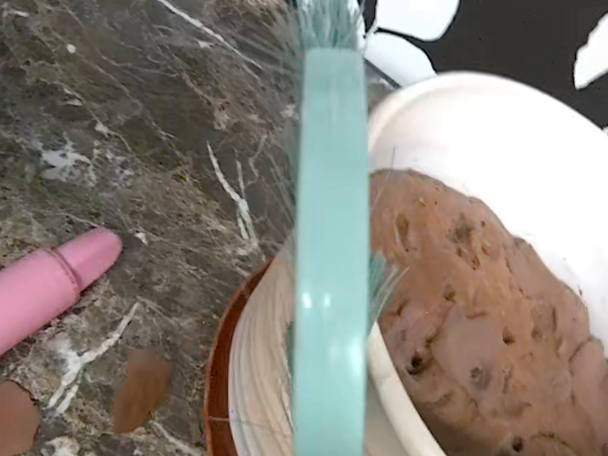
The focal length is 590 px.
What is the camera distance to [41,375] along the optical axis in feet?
0.988

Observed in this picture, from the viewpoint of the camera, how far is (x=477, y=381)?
0.265 m

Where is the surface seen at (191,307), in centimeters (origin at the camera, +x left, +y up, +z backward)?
(6.6, -4.5, -35.2)

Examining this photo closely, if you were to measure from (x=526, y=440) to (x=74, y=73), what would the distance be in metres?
0.339

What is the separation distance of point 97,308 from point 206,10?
24.9 cm

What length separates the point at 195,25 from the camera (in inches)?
18.20

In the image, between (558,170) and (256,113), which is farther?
(256,113)

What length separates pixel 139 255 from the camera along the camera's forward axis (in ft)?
1.163

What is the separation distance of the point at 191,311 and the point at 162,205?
68 mm

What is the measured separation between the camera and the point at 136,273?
0.348m

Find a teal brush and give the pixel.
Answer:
(326, 325)

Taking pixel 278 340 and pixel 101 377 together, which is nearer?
pixel 278 340

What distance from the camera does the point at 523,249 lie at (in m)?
0.324

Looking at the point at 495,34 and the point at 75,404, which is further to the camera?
the point at 495,34

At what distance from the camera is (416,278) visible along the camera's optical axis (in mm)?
274

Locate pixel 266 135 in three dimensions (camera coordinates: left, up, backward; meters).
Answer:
(0.027, 0.061, -0.439)

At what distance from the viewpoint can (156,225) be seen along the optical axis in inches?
14.51

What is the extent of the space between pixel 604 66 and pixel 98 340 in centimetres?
42.4
